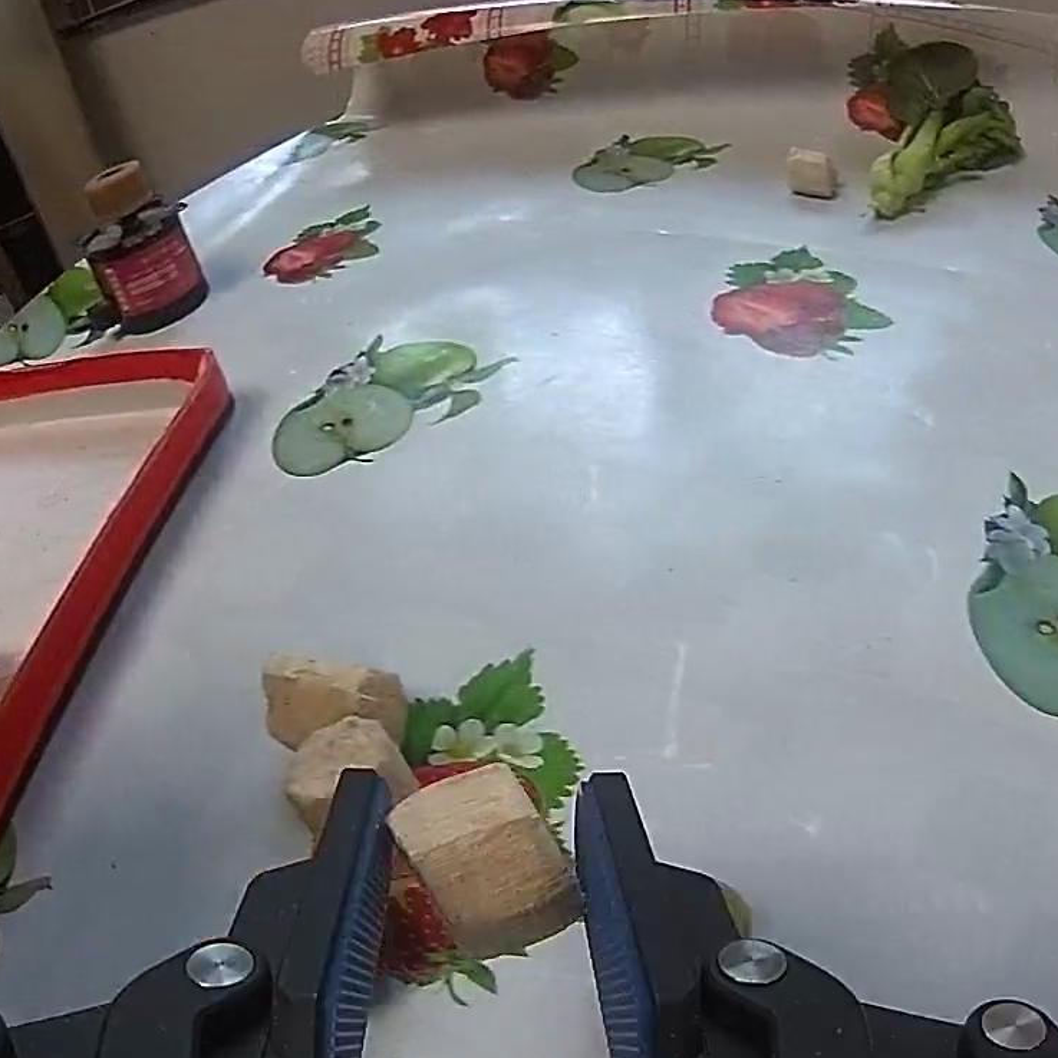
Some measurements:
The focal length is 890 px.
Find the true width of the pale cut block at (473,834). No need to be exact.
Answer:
About 17 mm
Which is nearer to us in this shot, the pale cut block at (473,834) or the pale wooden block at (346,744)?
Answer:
The pale cut block
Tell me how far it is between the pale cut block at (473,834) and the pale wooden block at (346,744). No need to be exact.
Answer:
About 95 mm
